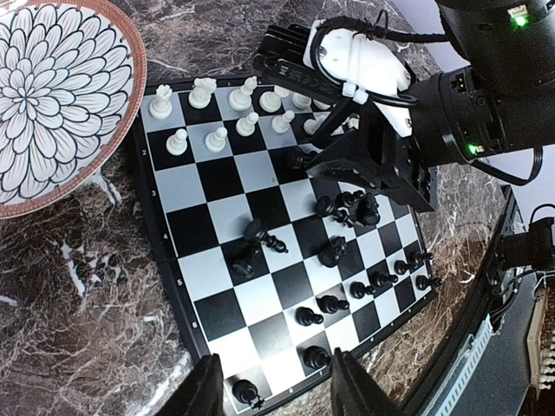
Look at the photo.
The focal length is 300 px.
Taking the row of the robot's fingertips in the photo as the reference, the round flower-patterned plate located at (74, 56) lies above it.
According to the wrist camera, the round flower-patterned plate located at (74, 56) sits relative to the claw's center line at 0.127 m up.
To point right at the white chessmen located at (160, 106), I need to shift 0.085 m left and 0.075 m up.
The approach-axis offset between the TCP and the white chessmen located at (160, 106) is 0.154 m.
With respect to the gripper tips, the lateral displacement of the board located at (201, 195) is 0.053 m left.
